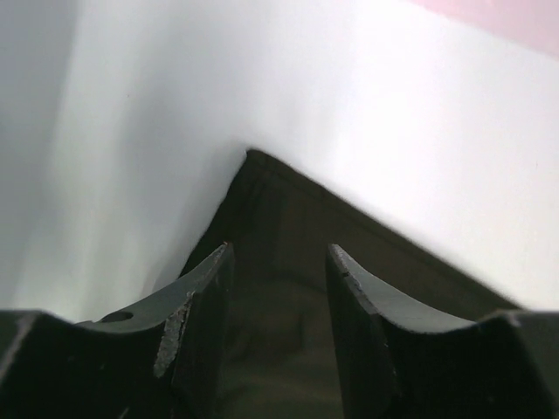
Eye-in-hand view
How far does the spot at pixel (422, 82) lie from the point of view of this shot?

roughly 20 centimeters

Give the 3D distance separating the spot at pixel (84, 84) and the spot at pixel (422, 82).

roughly 18 centimeters

Could you figure out which of the spot at pixel (84, 84) and the spot at pixel (342, 127) is farther away?

the spot at pixel (342, 127)

Please tell me the depth of the spot at pixel (213, 180) as seen from the camera.

roughly 18 centimeters

Estimate the camera's range to the spot at pixel (440, 264).

roughly 21 centimeters

What's the range from the camera to the spot at pixel (182, 347)?

roughly 8 centimeters

How far does the camera sit from the spot at pixel (139, 199)?

roughly 17 centimeters

So how far is the spot at pixel (139, 199) from the spot at pixel (440, 264)?

roughly 18 centimeters

